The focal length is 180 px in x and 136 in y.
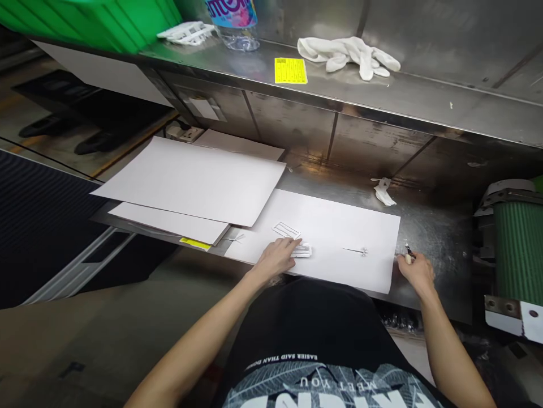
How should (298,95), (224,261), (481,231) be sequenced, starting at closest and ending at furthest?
(298,95)
(481,231)
(224,261)

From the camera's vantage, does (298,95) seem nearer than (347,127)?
Yes

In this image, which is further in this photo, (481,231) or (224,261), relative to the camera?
(224,261)

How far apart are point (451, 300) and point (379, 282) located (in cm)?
22.4

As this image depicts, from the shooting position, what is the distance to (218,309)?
36.9cm

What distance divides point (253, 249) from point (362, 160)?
52.4 cm

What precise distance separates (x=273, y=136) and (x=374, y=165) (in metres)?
0.38

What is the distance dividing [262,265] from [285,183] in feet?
1.20

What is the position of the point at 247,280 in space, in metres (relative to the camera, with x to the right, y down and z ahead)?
(-0.046, 0.213, 0.407)

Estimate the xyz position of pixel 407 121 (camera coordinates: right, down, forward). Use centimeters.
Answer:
(21.1, -17.4, 23.8)

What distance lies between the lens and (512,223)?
294 millimetres

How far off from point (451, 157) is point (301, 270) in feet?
1.97

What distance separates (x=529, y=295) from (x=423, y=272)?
189 millimetres

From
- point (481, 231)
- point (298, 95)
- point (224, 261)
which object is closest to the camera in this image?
point (298, 95)

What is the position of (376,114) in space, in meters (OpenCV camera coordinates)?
(0.164, -0.190, 0.253)

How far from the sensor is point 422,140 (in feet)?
1.25

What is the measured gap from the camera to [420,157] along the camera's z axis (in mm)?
437

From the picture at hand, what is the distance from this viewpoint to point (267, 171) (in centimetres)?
62.8

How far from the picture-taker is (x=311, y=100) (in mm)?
289

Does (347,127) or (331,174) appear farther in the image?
(331,174)

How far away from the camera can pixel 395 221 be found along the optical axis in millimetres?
520

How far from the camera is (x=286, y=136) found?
0.62 metres

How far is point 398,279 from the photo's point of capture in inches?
17.74
